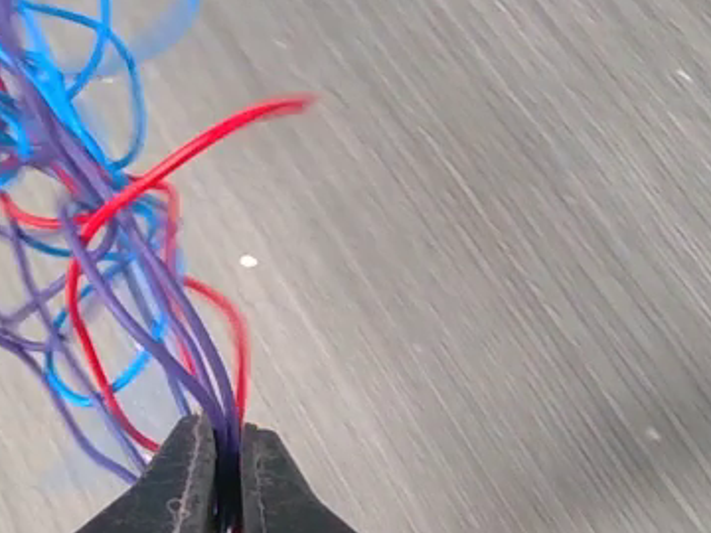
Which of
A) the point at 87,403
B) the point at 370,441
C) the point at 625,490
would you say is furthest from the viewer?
the point at 87,403

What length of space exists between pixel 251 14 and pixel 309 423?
0.600 feet

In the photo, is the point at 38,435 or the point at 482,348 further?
the point at 38,435

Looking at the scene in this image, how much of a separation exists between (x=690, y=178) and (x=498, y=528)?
149mm

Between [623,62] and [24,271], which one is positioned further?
[24,271]

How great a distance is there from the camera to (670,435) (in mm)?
325

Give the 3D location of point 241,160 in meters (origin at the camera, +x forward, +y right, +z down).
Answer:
(0.379, -0.051, -0.046)

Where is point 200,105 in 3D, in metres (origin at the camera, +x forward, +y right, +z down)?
(0.387, -0.071, -0.072)

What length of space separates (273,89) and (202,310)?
0.102 m

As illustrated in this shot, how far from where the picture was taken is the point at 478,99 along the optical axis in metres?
0.361

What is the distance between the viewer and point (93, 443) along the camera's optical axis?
1.221 feet

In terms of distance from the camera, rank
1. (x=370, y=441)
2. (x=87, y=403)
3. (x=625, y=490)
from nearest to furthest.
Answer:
(x=625, y=490) → (x=370, y=441) → (x=87, y=403)

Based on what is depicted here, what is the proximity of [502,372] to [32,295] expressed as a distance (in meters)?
0.217

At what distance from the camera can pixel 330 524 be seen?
96mm

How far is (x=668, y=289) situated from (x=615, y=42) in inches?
3.86

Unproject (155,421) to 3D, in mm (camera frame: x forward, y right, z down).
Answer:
(366, -89, 68)

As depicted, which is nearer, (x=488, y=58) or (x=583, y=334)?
(x=583, y=334)

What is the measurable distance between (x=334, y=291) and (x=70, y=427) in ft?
0.452

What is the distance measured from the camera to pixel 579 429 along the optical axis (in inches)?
13.06

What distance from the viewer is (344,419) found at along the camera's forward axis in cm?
35.0

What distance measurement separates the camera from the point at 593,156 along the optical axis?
0.348 m

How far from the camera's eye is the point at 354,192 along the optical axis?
0.366m

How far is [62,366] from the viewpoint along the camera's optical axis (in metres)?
0.381
